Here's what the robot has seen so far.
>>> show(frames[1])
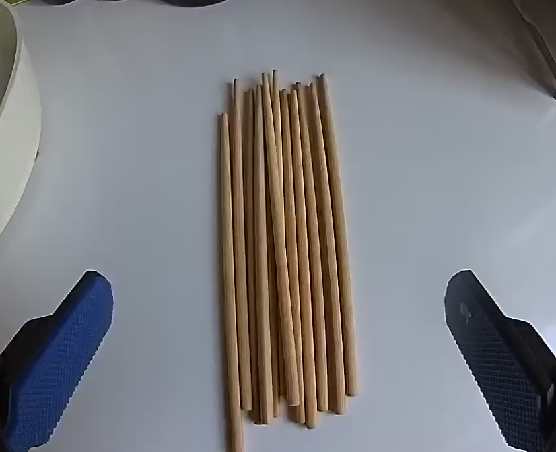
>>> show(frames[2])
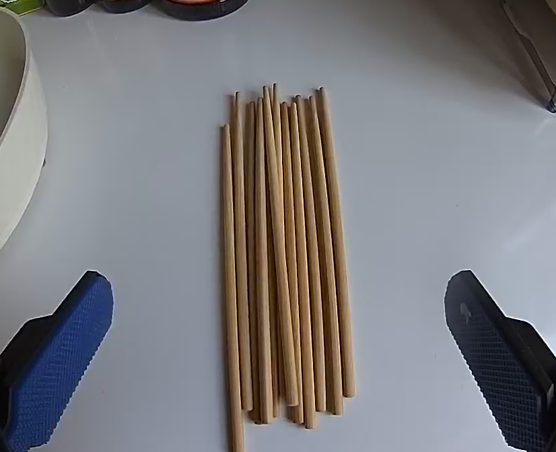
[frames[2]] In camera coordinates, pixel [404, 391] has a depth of 0.242 metres.
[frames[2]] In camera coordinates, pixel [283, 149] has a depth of 0.305 metres.
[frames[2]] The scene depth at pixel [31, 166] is 0.266 metres.
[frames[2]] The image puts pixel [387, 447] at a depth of 0.227 metres.
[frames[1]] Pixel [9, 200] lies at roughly 0.249 metres from the camera.
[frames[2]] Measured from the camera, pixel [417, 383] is 0.243 metres away.
